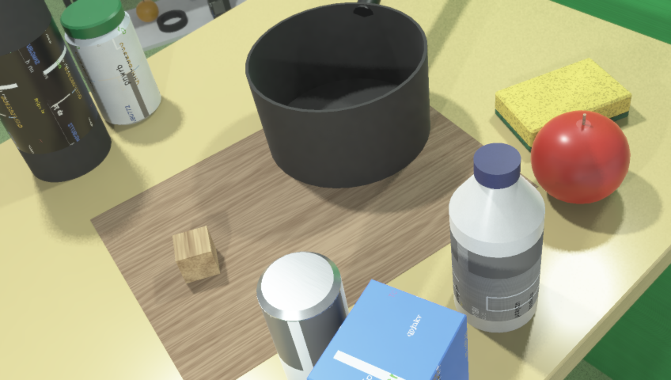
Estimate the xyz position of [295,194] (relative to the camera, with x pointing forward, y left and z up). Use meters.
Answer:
(0.697, 0.038, -0.004)

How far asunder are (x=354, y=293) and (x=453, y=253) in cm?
10.9

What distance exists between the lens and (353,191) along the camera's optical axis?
0.688m

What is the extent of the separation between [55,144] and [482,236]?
44.7cm

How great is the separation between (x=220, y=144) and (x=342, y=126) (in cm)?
17.9

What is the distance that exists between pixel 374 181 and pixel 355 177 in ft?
0.066

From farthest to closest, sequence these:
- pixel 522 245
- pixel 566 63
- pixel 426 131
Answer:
pixel 566 63 → pixel 426 131 → pixel 522 245

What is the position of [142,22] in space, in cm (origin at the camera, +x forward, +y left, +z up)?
(257.7, 67.4, 58.3)

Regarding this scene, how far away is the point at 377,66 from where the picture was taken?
781mm

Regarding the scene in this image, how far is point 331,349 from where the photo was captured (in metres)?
0.430

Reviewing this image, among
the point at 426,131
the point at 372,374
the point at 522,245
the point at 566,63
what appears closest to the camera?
the point at 372,374

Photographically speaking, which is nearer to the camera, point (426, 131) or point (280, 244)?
point (280, 244)

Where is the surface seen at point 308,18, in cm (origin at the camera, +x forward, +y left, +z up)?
(74.5, 2.8, 17.3)

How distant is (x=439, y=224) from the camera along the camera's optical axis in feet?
2.115

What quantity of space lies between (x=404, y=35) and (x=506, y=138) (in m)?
0.141

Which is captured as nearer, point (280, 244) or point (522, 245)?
point (522, 245)

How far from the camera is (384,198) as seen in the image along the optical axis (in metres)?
0.676

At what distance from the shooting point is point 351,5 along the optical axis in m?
0.738

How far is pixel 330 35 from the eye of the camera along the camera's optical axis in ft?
2.505

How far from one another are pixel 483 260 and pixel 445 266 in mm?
111

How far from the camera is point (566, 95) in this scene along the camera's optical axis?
27.45 inches

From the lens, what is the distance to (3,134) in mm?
2260
